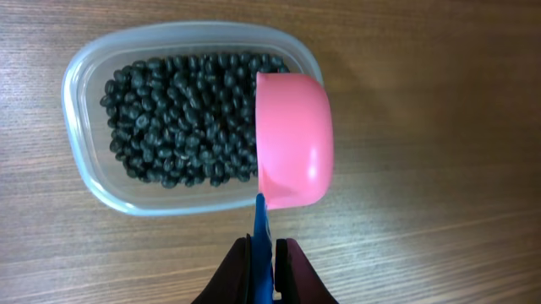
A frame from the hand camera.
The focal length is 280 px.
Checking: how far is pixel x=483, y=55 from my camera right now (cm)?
29.1 cm from the camera.
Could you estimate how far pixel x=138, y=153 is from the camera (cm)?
Estimated at 19.5 cm.
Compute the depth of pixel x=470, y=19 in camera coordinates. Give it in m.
Roughly 0.277 m from the viewpoint.
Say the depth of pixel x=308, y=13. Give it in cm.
That's 24.2 cm.
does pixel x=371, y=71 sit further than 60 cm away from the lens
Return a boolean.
False
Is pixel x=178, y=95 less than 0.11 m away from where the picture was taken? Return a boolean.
False
